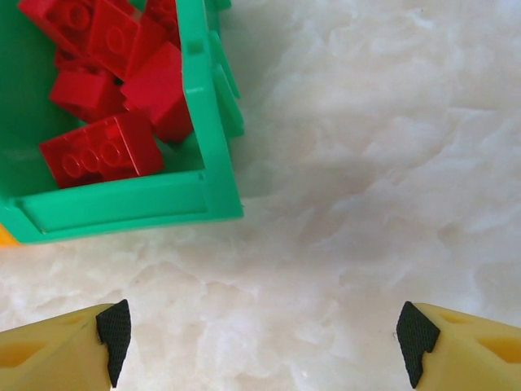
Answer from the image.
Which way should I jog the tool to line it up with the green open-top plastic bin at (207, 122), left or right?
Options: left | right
left
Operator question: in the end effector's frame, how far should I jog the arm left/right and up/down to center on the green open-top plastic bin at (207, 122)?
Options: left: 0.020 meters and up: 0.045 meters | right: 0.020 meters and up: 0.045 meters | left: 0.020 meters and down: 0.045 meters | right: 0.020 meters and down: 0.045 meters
left: 0.020 meters and up: 0.045 meters
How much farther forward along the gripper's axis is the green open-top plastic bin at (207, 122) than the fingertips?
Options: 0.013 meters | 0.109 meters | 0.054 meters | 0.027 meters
0.054 meters
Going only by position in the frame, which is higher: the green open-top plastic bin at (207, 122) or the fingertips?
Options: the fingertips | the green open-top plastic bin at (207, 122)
the green open-top plastic bin at (207, 122)
